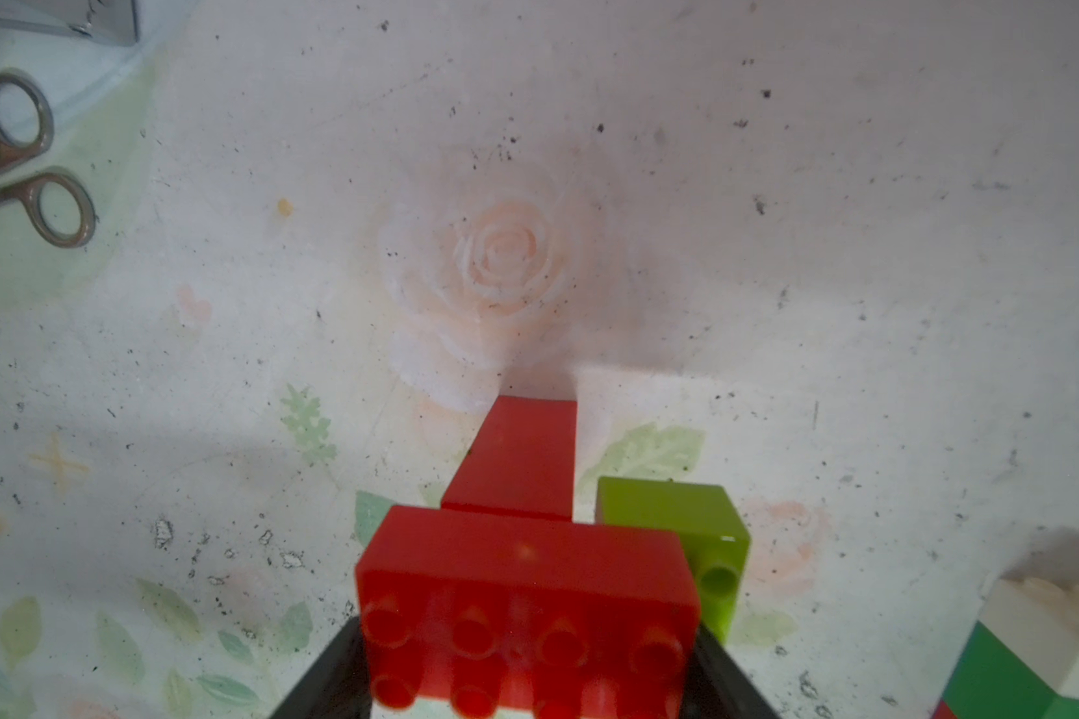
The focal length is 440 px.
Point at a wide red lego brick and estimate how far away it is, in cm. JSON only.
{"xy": [541, 617], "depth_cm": 8.0}
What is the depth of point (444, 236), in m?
0.164
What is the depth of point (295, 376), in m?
0.188
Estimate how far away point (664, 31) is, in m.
0.138
